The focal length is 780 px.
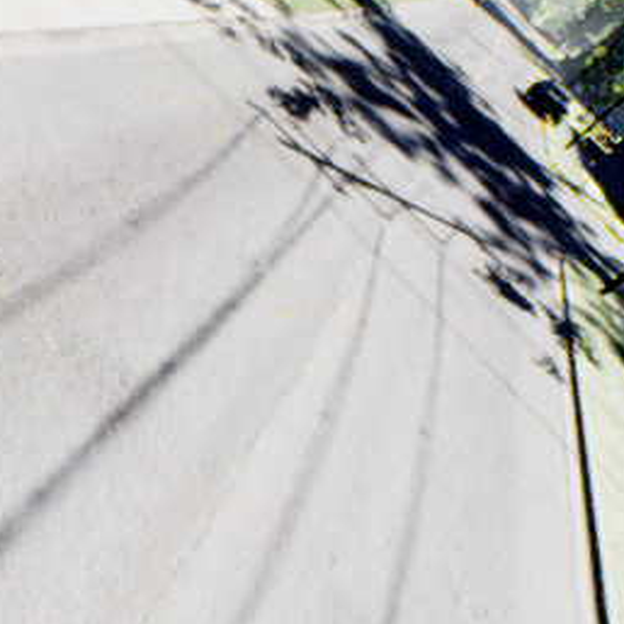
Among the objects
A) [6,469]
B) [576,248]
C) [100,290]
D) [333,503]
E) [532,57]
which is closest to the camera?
[6,469]

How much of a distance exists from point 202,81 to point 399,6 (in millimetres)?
25243

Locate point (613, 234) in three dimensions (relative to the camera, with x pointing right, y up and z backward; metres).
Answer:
(11.17, 2.99, -32.36)

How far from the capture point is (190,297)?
7386 millimetres

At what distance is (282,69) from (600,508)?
9361mm

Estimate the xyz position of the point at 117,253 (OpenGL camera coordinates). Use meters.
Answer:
(-1.82, 0.54, -6.98)

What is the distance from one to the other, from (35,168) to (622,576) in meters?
8.41

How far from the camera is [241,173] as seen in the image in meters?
10.3

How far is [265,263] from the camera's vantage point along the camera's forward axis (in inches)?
356

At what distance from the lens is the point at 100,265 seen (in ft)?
21.9

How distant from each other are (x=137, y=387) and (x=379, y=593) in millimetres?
2644

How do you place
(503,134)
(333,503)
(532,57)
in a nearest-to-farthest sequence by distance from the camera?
1. (333,503)
2. (503,134)
3. (532,57)

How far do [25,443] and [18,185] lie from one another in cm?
273

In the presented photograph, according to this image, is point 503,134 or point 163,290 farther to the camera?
point 503,134

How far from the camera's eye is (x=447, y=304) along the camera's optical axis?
41.9 ft

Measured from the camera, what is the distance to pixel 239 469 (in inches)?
246

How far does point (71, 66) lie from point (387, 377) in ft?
17.0

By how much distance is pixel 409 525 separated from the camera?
25.0 feet

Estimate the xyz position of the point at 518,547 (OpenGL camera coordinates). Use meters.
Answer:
(2.16, -2.57, -8.98)

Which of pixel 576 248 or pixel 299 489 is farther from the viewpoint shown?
pixel 576 248

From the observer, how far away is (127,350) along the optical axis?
618cm

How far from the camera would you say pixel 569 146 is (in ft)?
132

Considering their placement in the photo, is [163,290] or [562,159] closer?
[163,290]
